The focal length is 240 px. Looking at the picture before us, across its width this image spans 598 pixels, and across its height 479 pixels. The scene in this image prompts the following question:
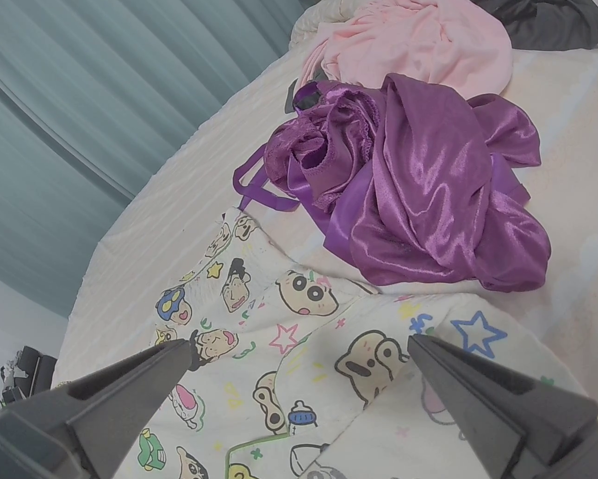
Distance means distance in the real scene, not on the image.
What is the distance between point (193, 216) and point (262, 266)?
0.260 meters

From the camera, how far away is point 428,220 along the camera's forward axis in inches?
4.70

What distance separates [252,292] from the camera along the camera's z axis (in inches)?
7.92

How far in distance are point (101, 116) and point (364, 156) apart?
4.918 ft

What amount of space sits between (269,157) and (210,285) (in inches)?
6.04

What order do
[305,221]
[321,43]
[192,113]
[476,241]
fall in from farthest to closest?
[192,113] → [321,43] → [305,221] → [476,241]

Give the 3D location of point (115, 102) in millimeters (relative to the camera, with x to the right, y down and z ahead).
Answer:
(-982, -715, 954)

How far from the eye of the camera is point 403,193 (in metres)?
0.133

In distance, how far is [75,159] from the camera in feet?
3.347

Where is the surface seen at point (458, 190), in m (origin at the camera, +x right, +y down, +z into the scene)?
(0.084, -0.024, 0.110)

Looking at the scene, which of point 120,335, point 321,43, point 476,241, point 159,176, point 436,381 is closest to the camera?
point 436,381

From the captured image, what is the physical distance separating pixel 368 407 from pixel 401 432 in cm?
2.3

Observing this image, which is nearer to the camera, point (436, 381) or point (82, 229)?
point (436, 381)

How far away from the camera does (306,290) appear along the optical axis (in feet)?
0.508

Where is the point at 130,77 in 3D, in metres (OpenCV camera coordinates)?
(-0.878, -0.827, 0.912)

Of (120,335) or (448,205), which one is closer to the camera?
(448,205)

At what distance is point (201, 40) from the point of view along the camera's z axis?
0.931m

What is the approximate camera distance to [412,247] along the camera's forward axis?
13.4cm

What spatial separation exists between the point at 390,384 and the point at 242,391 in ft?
0.354

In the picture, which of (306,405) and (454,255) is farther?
(306,405)

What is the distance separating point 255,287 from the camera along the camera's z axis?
0.205 metres

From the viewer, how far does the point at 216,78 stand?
1.075 m

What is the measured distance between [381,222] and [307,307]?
7.3 cm
